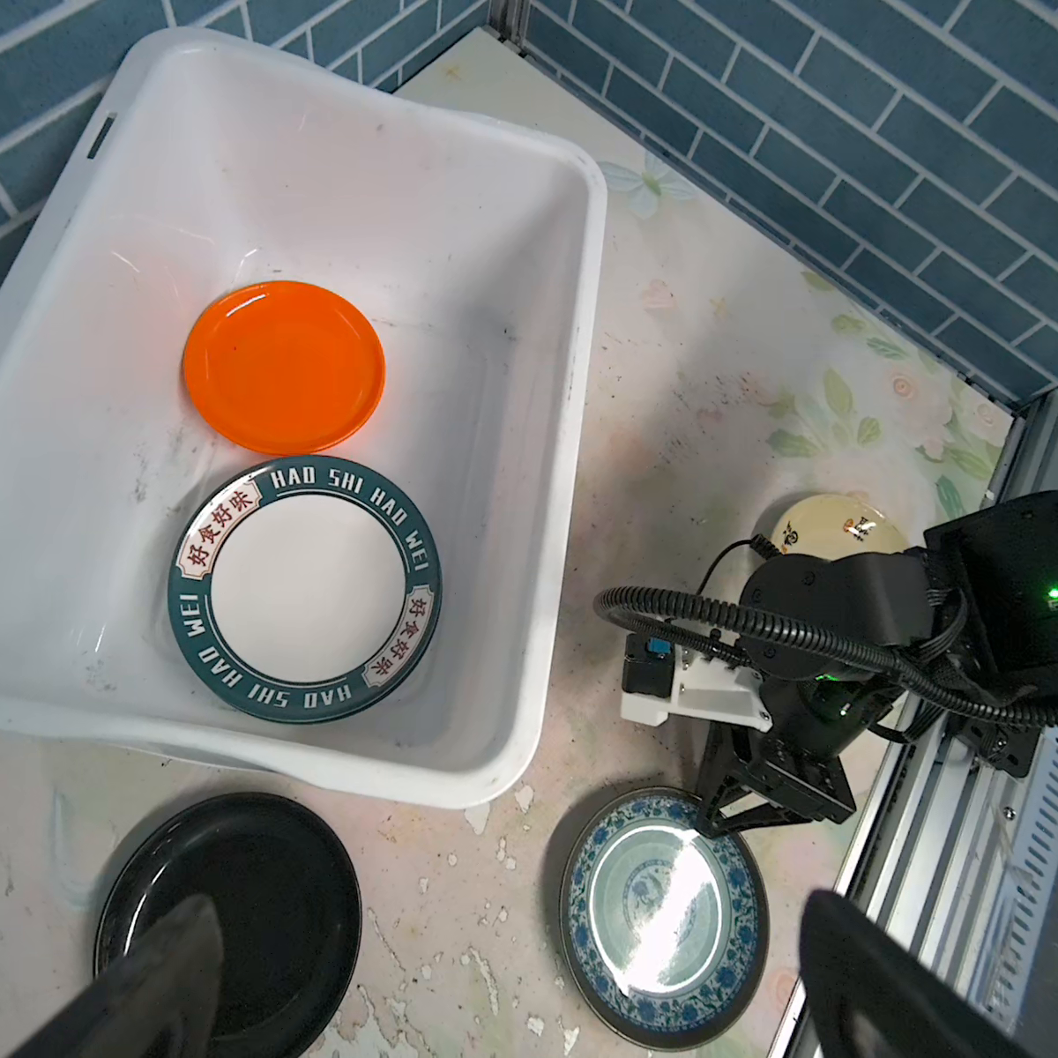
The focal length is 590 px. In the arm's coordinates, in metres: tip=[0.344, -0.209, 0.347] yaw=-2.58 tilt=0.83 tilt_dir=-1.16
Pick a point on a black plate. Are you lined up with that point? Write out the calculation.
Black plate: at (249, 850)
Going straight down, the gripper lands at: (419, 839)
Offset right in the image ≈ -0.106 m
Offset up in the image ≈ -0.004 m
Image right, in the arm's axes = (cos(yaw), sin(yaw)) = (cos(-2.58), sin(-2.58)) = (-0.846, -0.533)
Image up, in the arm's axes = (-sin(yaw), cos(yaw)) = (0.533, -0.846)
Move = offset right * image right + offset up * image up = -0.106 * (-0.846, -0.533) + (-0.004) * (0.533, -0.846) = (0.088, 0.060) m
Goal = tip + move = (0.344, -0.209) + (0.088, 0.060) = (0.432, -0.149) m
Distance to move = sqrt(0.088^2 + 0.060^2) = 0.107 m
Lined up (within 0.02 m)? 0.107 >= 0.02, so no
